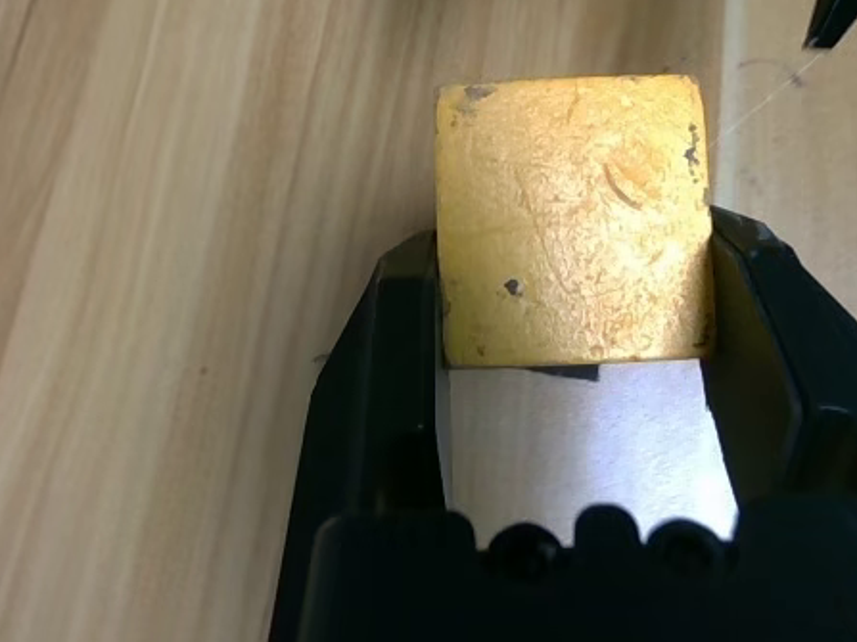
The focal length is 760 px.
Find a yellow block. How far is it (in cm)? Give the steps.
Pixel: (572, 181)
Edges: (568, 79), (579, 362)
Size in the image = √((579 − 568)² + (362 − 79)²) = 283 px
Physical size ≈ 4.1 cm
Distance from the camera = focal length × physical size / size in the image = 760 × 4.1 / 283 = 11.0 cm
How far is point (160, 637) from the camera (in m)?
0.219
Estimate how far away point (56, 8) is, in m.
0.277
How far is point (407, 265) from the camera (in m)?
0.110
